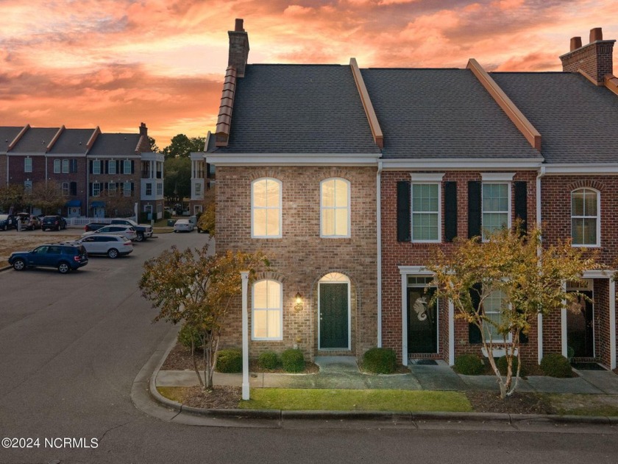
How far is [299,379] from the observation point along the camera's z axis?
51.4 ft

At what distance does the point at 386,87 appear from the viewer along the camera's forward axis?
22.5m

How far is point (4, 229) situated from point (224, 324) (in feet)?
160

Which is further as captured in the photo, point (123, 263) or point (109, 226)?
point (109, 226)

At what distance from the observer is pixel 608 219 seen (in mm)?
17656

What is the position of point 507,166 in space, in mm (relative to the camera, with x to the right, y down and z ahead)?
(6488, -2155, 17453)

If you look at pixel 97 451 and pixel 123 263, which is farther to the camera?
pixel 123 263

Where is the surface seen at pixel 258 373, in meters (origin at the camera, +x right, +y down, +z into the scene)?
(-1.54, 4.30, 16.28)

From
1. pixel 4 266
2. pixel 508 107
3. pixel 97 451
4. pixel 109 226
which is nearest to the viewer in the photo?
pixel 97 451

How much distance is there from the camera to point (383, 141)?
1827cm

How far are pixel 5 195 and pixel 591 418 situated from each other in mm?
67436

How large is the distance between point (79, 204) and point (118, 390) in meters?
60.9

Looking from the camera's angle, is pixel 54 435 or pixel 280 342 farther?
pixel 280 342

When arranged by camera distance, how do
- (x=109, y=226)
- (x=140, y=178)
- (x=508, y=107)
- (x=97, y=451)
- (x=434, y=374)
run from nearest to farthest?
(x=97, y=451)
(x=434, y=374)
(x=508, y=107)
(x=109, y=226)
(x=140, y=178)

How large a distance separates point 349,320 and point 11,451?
10298 millimetres

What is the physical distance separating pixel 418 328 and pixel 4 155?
223ft

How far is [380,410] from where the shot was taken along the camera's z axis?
13.2 m

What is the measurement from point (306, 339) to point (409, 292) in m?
3.80

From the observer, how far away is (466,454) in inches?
447

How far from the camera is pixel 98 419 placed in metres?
12.6

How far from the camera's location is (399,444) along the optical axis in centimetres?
1175

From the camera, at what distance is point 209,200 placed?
46.6 m

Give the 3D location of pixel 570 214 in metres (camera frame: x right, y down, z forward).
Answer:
(8.69, -0.57, 17.72)
